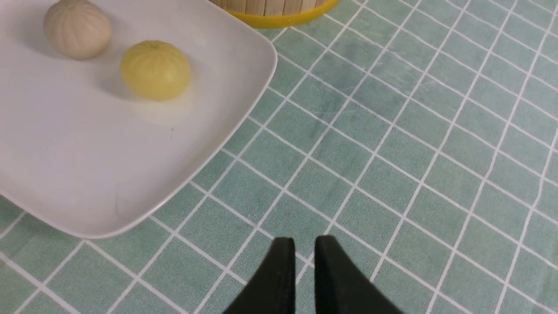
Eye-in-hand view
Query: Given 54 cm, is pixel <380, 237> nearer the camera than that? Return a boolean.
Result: True
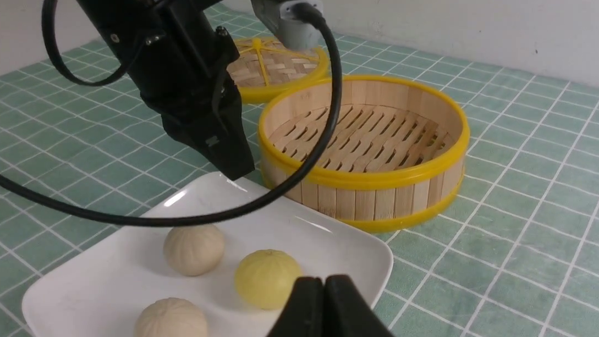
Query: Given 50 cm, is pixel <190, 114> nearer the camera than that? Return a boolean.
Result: True
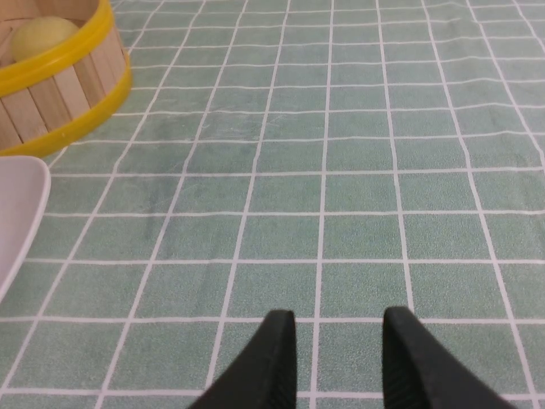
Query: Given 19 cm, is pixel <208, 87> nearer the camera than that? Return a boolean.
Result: False
